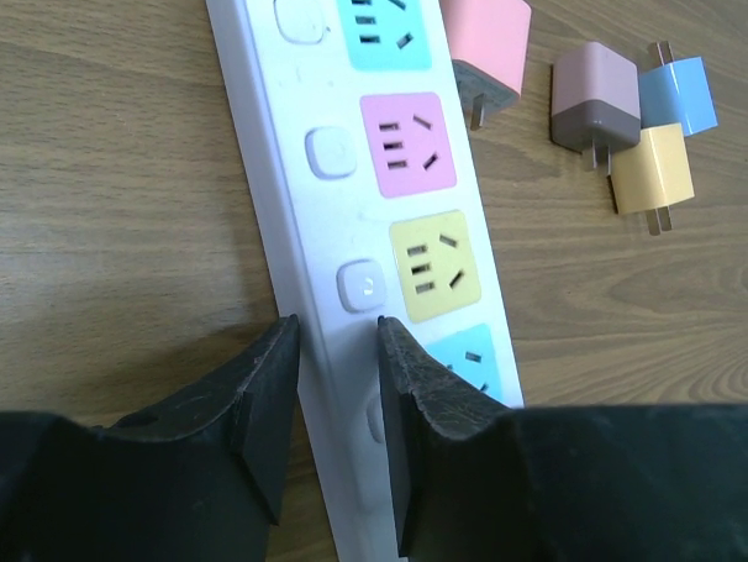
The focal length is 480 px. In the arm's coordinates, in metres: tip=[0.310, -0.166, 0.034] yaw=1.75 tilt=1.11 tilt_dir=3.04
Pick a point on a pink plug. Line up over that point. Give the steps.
Pink plug: at (485, 19)
Spot straight below the gripper: (337, 325)
Error right in the image ≈ 0.063 m
Error up in the image ≈ 0.121 m
Image right, in the arm's axes = (cos(yaw), sin(yaw)) = (cos(1.75), sin(1.75)) = (-0.178, 0.984)
Image up, in the arm's axes = (-sin(yaw), cos(yaw)) = (-0.984, -0.178)
Move = error right · image right + error up · image up = 0.063 · (-0.178, 0.984) + 0.121 · (-0.984, -0.178) = (-0.130, 0.040) m
New position = tip + move = (0.310, -0.166) + (-0.130, 0.040) = (0.180, -0.126) m
Distance to move = √((-0.130)² + 0.040²) = 0.136 m
Lined up already (within 0.02 m)? 0.136 ≥ 0.02, so no
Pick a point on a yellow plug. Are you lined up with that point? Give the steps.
Yellow plug: at (651, 178)
Spot straight below the gripper: (337, 325)
Error right in the image ≈ 0.183 m
Error up in the image ≈ 0.078 m
Image right, in the arm's axes = (cos(yaw), sin(yaw)) = (cos(1.75), sin(1.75)) = (-0.178, 0.984)
Image up, in the arm's axes = (-sin(yaw), cos(yaw)) = (-0.984, -0.178)
Move = error right · image right + error up · image up = 0.183 · (-0.178, 0.984) + 0.078 · (-0.984, -0.178) = (-0.109, 0.166) m
New position = tip + move = (0.310, -0.166) + (-0.109, 0.166) = (0.201, 0.000) m
Distance to move = √((-0.109)² + 0.166²) = 0.199 m
Lined up (within 0.02 m)? 0.199 ≥ 0.02, so no
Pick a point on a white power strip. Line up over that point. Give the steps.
White power strip: at (335, 54)
Spot straight below the gripper: (337, 325)
Error right in the image ≈ -0.006 m
Error up in the image ≈ 0.082 m
Image right, in the arm's axes = (cos(yaw), sin(yaw)) = (cos(1.75), sin(1.75)) = (-0.178, 0.984)
Image up, in the arm's axes = (-sin(yaw), cos(yaw)) = (-0.984, -0.178)
Move = error right · image right + error up · image up = -0.006 · (-0.178, 0.984) + 0.082 · (-0.984, -0.178) = (-0.080, -0.021) m
New position = tip + move = (0.310, -0.166) + (-0.080, -0.021) = (0.230, -0.187) m
Distance to move = √((-0.080)² + (-0.021)²) = 0.083 m
Lined up already (within 0.02 m)? 0.083 ≥ 0.02, so no
